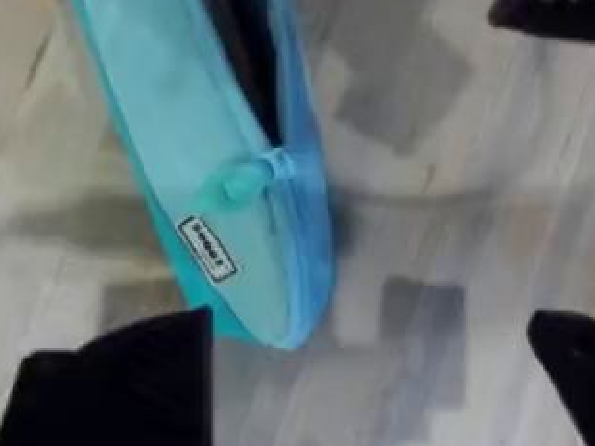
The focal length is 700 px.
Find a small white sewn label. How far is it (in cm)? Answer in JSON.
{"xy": [202, 241], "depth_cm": 31.1}
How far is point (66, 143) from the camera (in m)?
0.358
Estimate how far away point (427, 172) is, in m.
0.367
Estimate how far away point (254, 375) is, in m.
0.360
